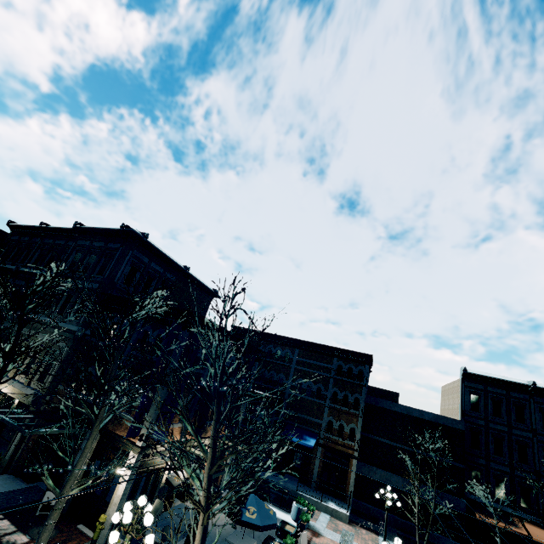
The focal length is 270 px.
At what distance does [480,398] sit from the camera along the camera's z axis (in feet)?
81.5

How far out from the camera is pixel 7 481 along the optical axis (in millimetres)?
13016

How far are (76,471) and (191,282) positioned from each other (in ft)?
54.3

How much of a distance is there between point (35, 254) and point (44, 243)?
47.3 inches

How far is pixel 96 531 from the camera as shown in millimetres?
10711

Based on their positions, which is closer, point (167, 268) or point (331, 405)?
point (167, 268)

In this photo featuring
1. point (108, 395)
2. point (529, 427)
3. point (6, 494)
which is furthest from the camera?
point (529, 427)

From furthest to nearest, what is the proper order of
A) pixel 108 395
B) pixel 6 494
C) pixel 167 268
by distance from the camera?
pixel 167 268, pixel 6 494, pixel 108 395

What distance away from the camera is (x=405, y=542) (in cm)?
1933

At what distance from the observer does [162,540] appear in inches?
438

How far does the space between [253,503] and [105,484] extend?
21.8ft

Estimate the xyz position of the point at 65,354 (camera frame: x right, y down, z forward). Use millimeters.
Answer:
(-11758, 4727, 15516)

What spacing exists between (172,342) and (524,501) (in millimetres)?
29634

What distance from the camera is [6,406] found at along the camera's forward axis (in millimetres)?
15422

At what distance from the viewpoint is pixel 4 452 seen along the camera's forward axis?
14.1 m

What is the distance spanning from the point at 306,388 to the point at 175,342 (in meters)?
17.3

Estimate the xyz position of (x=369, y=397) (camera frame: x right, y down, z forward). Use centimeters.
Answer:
(949, 1222, 2652)

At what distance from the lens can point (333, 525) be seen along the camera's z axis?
18.6 metres

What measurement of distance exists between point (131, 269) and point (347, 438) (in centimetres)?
2254

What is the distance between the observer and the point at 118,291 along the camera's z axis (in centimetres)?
1791

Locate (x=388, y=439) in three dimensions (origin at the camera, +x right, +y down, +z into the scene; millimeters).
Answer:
(10655, 15304, 24797)

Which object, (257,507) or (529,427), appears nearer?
(257,507)

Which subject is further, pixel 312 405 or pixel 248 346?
pixel 312 405
